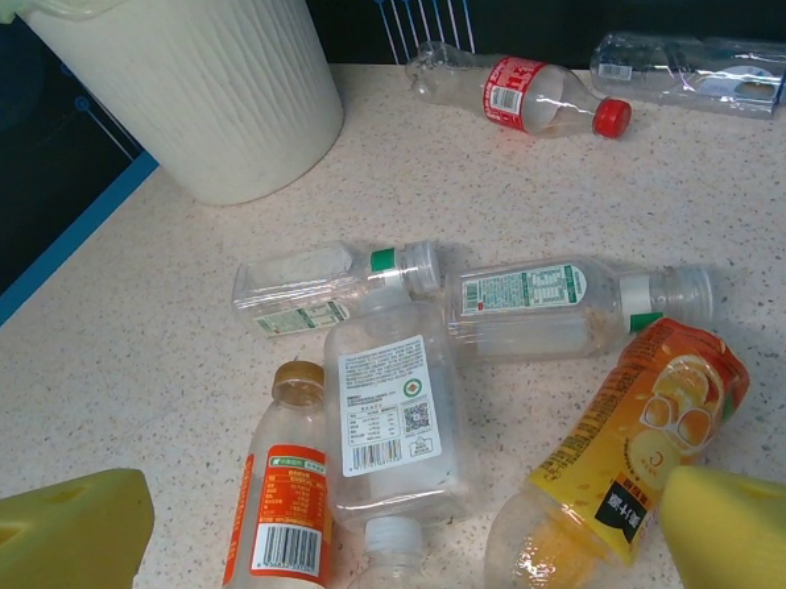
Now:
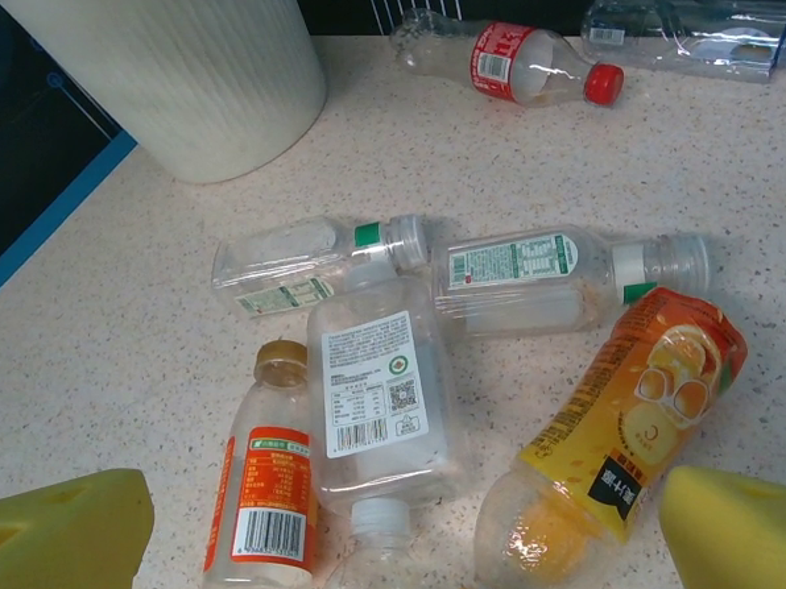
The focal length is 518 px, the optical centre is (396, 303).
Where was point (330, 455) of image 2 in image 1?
[346, 473]
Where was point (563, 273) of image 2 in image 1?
[572, 302]
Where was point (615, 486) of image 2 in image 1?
[621, 510]
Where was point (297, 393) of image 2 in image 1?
[313, 412]
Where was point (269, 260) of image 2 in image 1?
[288, 282]
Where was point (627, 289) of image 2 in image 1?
[633, 318]
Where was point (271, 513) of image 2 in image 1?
[288, 529]
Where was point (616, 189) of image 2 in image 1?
[623, 219]
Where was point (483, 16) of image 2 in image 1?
[496, 50]
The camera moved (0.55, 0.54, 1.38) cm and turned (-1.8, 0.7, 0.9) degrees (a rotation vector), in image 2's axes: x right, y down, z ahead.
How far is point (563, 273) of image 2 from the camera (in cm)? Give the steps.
Match in image 1: (572, 302)
Lens distortion: small
Corrected for the turn = (572, 302) rotated by (1.8, -0.7, -0.9) degrees = (565, 283)
Shift in y = 283 - 273 = 10 px
Pixels from centre = 283 - 303 = -20 px
Depth = (focal length · move down - pixels from centre · move ahead) / shift = (518 · 0.54 - (-20) · 1.38) / 10 = (279.72 - (-27.6)) / 10 = 307.32 / 10 = 30.7 cm
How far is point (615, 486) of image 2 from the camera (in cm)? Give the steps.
Match in image 1: (621, 510)
Lens distortion: small
Corrected for the turn = (621, 510) rotated by (1.8, -0.7, -0.9) degrees = (614, 487)
Shift in x = 614 - 615 = -1 px, too small to triangulate
Depth ≈ 23.2 cm
